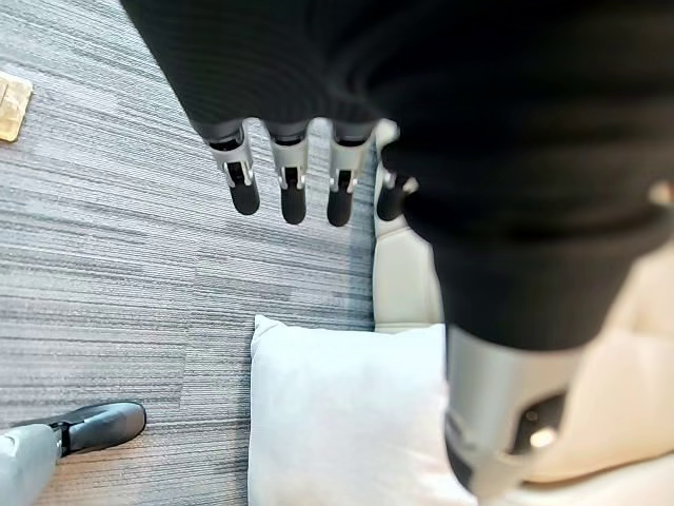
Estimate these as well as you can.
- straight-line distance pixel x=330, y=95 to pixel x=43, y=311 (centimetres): 60.0
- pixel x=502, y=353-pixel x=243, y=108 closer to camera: pixel x=502, y=353
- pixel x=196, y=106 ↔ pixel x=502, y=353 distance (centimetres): 9.9
